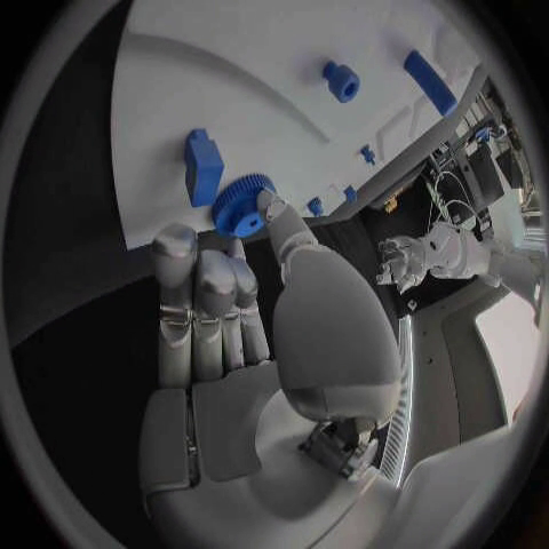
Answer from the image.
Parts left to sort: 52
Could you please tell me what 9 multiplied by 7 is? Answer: 63
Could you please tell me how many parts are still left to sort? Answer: 52 parts
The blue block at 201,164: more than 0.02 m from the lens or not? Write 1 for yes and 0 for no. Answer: 1
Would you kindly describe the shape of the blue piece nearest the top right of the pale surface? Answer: It is a long, narrow rectangular bar.
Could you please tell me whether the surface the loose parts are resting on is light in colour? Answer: Yes, it is
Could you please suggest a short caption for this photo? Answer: Robot hand touching a toothed wheel
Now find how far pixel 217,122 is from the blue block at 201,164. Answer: 0.028 m
